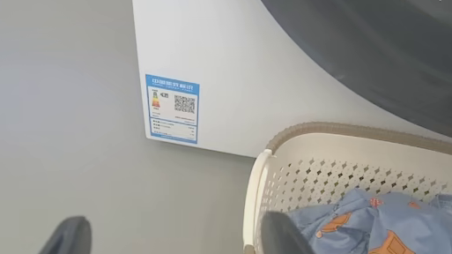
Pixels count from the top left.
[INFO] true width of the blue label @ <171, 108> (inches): 2.5
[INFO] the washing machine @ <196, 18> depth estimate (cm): 42.5
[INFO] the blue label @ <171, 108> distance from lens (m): 0.536
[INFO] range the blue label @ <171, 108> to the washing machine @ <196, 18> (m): 0.139
